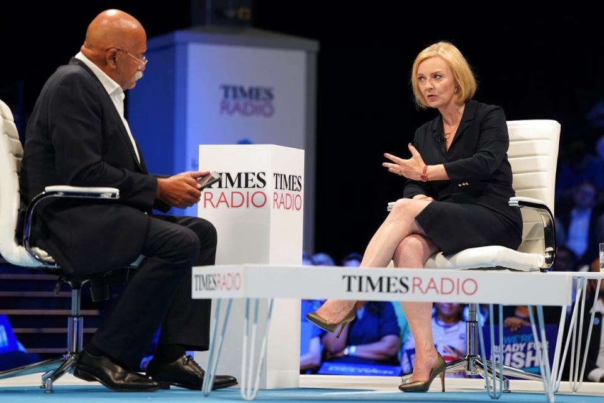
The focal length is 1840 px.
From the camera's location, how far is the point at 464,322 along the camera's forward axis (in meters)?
11.2

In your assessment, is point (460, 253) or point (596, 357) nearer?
point (460, 253)

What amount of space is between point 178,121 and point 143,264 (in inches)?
367

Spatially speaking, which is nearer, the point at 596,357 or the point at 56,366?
the point at 56,366

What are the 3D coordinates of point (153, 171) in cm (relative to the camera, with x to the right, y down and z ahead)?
(-130, -26, 1608)

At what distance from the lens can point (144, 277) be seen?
6.14 metres

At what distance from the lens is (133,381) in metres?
6.07

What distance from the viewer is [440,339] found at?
11.1m

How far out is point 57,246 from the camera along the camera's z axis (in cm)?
630

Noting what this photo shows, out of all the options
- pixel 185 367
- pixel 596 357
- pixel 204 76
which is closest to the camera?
pixel 185 367

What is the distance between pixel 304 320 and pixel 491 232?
163 inches

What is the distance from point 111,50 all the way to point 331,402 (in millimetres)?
1717

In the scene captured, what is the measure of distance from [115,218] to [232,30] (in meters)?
10.3

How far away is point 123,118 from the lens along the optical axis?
6715 mm

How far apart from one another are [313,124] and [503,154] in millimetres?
9164

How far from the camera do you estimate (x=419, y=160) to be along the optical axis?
24.4 ft

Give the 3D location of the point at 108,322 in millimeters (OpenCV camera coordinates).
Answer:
(-647, 404, 6148)

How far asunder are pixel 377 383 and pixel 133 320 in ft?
5.07

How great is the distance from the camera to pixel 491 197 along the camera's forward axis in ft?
25.0

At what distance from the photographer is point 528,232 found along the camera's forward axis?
8.12 meters

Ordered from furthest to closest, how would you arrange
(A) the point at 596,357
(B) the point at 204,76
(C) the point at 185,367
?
1. (B) the point at 204,76
2. (A) the point at 596,357
3. (C) the point at 185,367

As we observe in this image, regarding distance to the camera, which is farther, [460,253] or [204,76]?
[204,76]

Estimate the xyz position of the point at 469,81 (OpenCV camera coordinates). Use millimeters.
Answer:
(713, -511, 7812)
